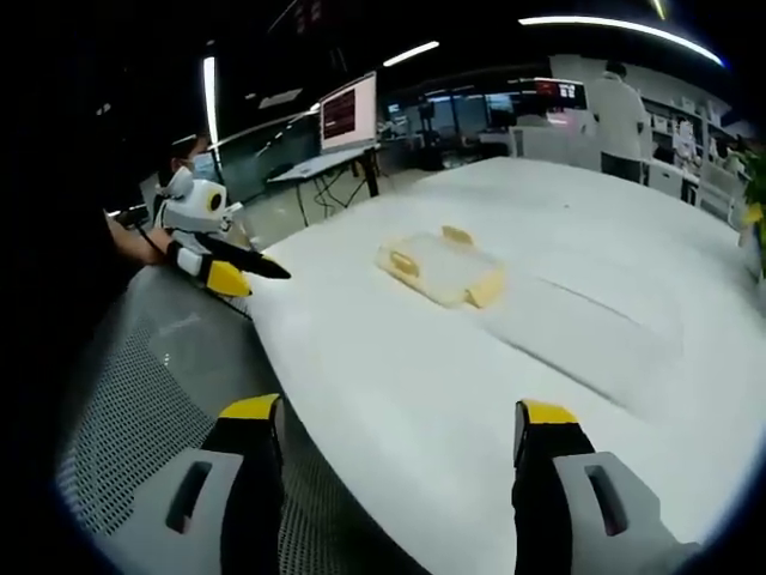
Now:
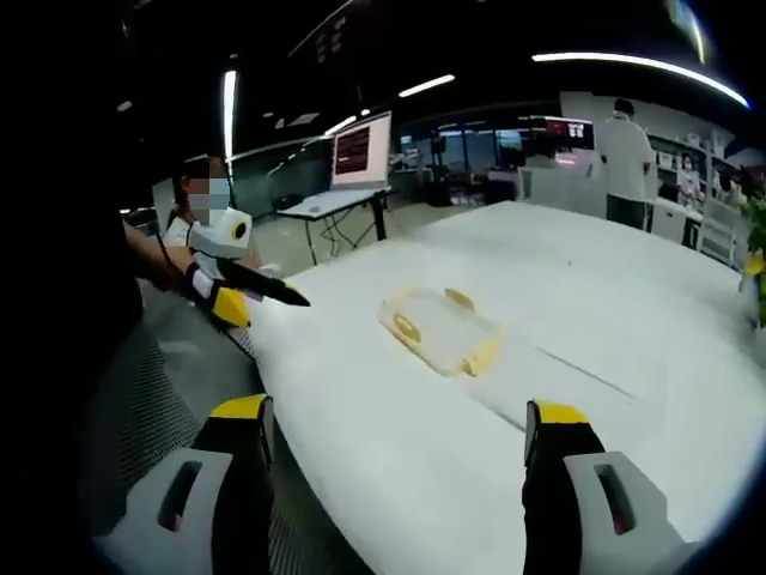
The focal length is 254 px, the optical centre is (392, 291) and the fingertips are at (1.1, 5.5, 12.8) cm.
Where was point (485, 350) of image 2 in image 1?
[488, 283]
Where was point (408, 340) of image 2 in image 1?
[407, 277]
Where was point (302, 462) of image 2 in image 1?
[302, 416]
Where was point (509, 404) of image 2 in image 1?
[516, 334]
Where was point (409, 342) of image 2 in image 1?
[408, 278]
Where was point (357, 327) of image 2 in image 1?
[353, 273]
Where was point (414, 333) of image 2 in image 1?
[413, 268]
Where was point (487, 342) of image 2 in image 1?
[490, 274]
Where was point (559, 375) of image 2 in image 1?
[566, 305]
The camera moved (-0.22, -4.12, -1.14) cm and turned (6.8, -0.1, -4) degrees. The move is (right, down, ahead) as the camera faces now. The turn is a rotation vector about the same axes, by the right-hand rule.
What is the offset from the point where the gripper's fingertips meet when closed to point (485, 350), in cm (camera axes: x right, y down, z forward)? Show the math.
In image 1: (488, 283)
Lens distortion: too large to triangulate
Depth ≈ 29.6 cm
Right of the camera ≈ 11.5 cm
Down from the camera ≈ 7.4 cm
Offset = (right, down, depth) − fingertips = (11.5, 7.4, 29.6) − (1.1, 5.5, 12.8) = (10.4, 1.9, 16.8) cm
Between the fingers? no
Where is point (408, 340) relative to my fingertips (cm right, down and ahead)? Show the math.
In image 1: (407, 277)
Lens distortion: small
Without the rotation = (407, 277) rotated by (-6.8, 0.1, 4) degrees = (407, 308)
Parallax in y = 308 − 340 = -32 px
Pixels from centre = 308 − 291 = 17 px
Depth = (focal length × move down − pixels from centre × move ahead) ÷ parallax = (254 × (-4.12) − 17 × (-1.14)) ÷ (-32) = (-1046.48 − (-19.38)) ÷ (-32) = -1027.1 ÷ (-32) = 32.1 cm
Right of the camera ≈ 2.1 cm
Down from the camera ≈ 6.4 cm
Offset = (right, down, depth) − fingertips = (2.1, 6.4, 32.1) − (1.1, 5.5, 12.8) = (1.0, 0.9, 19.3) cm
Between the fingers? no
